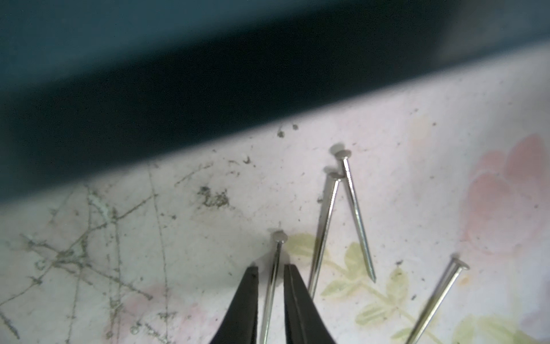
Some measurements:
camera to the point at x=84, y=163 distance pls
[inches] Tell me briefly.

The point at x=84, y=163 sits 2.9 inches from the camera.

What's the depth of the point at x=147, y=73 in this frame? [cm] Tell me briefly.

Seen from the camera, the point at x=147, y=73 lies at a depth of 6.8 centimetres.

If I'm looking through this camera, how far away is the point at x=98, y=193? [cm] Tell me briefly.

The distance from the camera to the point at x=98, y=193 is 7.7 centimetres.

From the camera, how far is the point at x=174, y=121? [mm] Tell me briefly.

Along the camera's viewing axis, the point at x=174, y=121 is 74 millimetres out.

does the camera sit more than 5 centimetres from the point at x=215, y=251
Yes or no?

Yes

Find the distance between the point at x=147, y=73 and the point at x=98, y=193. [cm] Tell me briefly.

The distance separating the point at x=147, y=73 and the point at x=98, y=193 is roughly 4.9 centimetres.

